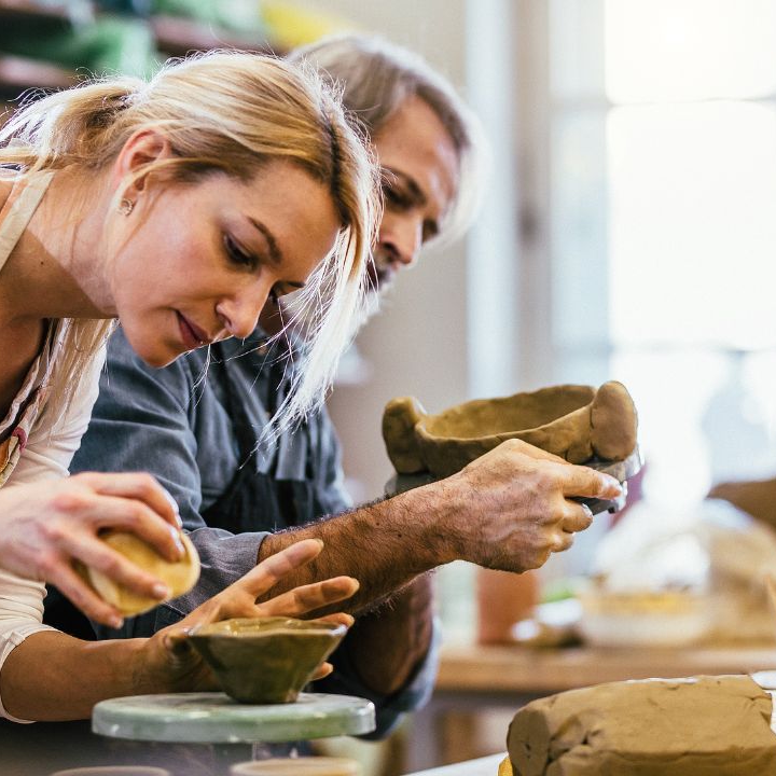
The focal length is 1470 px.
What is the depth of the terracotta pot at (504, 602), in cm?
353.5
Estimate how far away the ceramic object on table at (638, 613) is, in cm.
343.2
